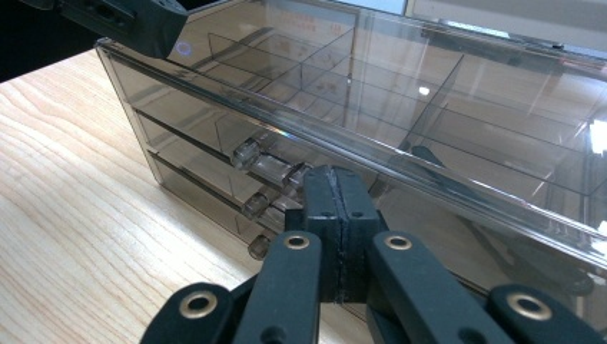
Seen from the camera, the surface at x=96, y=148 lies at a depth of 256 millimeters.
The surface at x=438, y=188 appears at a camera distance of 77 millimeters.
The depth of the surface at x=281, y=258 is 63 millimeters.
The 3D distance between the drawer knobs at x=268, y=166 and the surface at x=586, y=252 comes to 93 millimeters.
Measured point to point, the surface at x=96, y=148 and the surface at x=438, y=188 are 273 millimeters apart.
The camera is separated from the surface at x=474, y=40 by 177 millimeters.
The camera sees the surface at x=586, y=252 at a depth of 75 millimeters.
Of the drawer knobs at x=268, y=166 and the surface at x=188, y=255, the one sitting further away is the surface at x=188, y=255.
